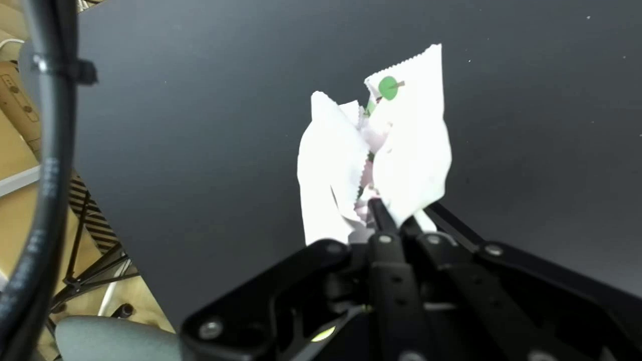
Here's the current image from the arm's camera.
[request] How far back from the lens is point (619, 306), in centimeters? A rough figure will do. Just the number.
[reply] 9
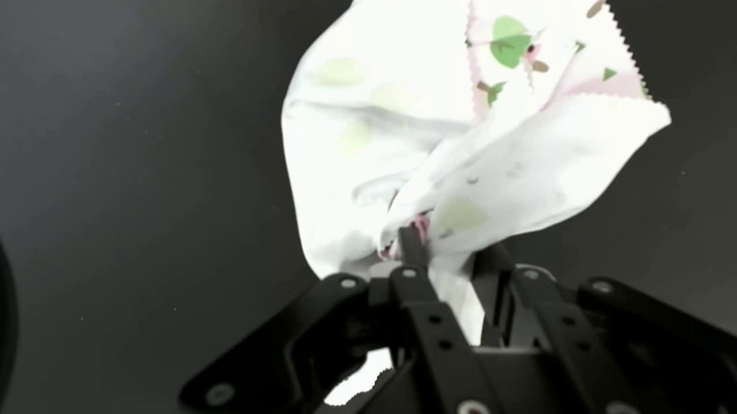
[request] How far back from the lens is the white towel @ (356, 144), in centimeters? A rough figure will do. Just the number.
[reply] 16
